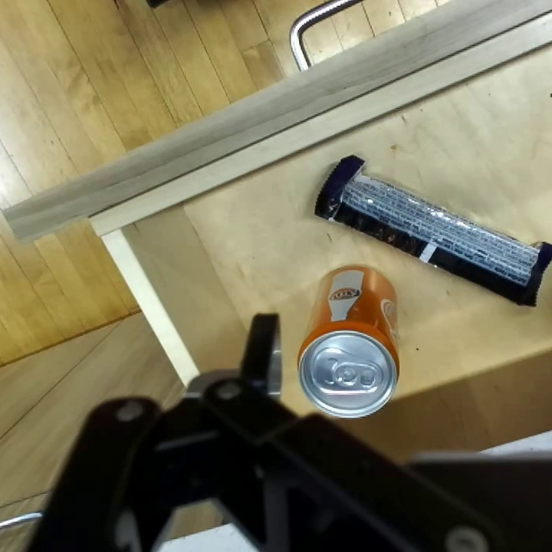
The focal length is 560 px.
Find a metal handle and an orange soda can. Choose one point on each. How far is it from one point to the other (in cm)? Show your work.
Metal handle: at (2, 526), depth ≈ 48.3 cm
Orange soda can: at (346, 359), depth ≈ 29.8 cm
Difference in the image plane ≈ 33.5 cm
Depth difference = 48.3 - 29.8 = 18.5 cm
Distance = √(difference in the image plane² + depth difference²) = √(33.5² + 18.5²) = 38.3 cm
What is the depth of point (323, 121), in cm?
26.4
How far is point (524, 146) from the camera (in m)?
0.355
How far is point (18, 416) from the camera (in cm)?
82.1
